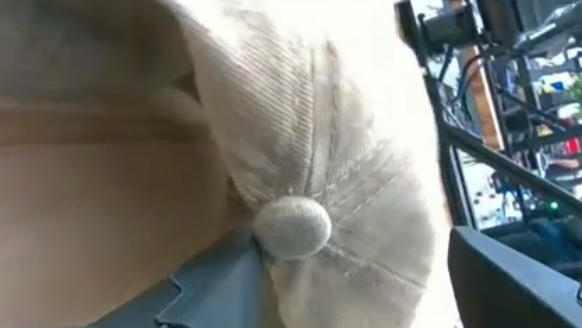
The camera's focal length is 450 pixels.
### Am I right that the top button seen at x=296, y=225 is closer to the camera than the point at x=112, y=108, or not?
yes

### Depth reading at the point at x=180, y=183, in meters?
about 0.204 m

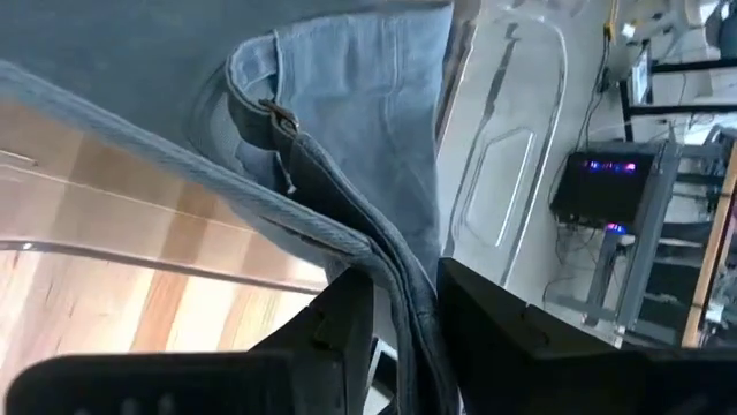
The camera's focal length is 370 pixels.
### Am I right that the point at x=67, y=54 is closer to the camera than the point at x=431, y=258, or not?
no

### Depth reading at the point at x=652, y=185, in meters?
about 2.233 m

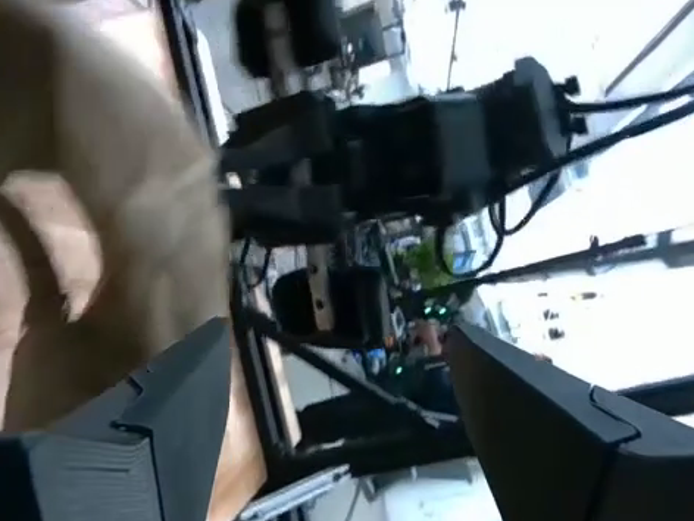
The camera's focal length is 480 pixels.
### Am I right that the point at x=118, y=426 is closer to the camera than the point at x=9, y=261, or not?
yes

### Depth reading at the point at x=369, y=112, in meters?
about 0.250 m

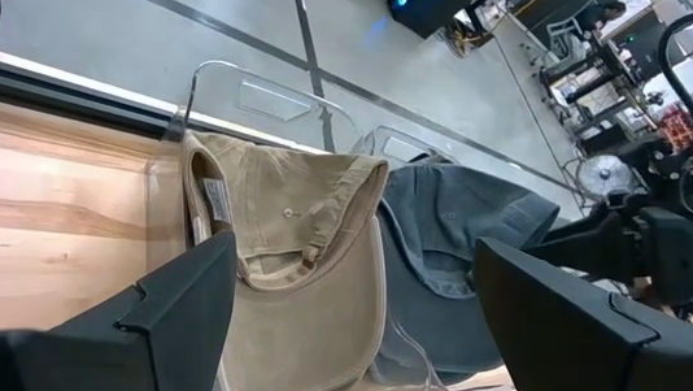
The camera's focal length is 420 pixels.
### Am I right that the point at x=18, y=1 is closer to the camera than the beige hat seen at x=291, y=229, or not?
no

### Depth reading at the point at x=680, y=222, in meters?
about 0.313 m

